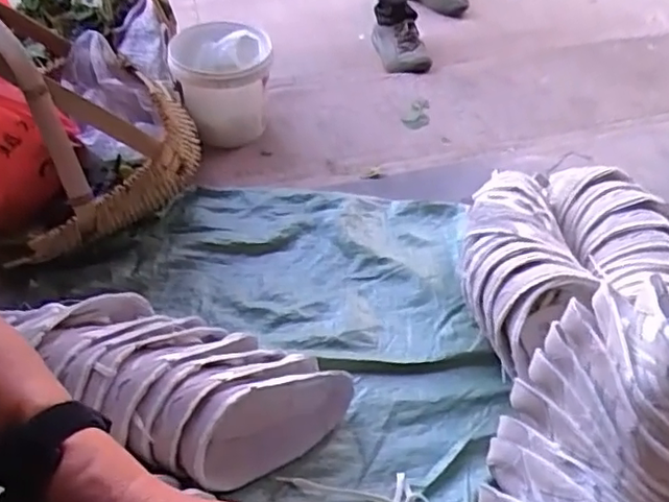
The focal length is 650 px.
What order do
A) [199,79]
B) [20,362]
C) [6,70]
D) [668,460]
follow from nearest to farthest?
[20,362]
[668,460]
[6,70]
[199,79]

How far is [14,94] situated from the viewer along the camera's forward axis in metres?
1.007

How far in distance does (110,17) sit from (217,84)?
288 millimetres

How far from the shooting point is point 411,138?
1380mm

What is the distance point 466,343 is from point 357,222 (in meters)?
0.306

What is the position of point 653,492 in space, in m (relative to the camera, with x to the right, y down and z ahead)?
(0.337, 0.255, 0.688)

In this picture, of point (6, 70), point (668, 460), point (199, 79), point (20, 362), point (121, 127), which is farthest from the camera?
point (199, 79)

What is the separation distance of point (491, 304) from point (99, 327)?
20.93 inches

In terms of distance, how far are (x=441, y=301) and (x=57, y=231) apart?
23.76 inches

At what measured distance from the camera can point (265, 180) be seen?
1.305m

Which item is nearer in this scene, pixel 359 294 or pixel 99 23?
pixel 359 294

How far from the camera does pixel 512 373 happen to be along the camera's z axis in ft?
2.807

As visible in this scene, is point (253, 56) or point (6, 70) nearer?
point (6, 70)

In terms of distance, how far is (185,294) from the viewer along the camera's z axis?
103.6 cm

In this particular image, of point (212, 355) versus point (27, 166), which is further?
point (27, 166)

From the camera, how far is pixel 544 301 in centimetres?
92.1

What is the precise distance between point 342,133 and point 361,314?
0.499 metres

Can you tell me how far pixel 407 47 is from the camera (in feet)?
5.332

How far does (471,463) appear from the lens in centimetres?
85.9

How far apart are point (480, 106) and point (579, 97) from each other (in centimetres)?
23.1

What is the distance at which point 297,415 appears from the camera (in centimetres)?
88.7

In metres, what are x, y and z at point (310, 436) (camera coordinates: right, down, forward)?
(-0.033, 0.255, 0.883)

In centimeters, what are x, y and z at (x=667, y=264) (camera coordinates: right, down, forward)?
(47.6, 2.0, 93.6)
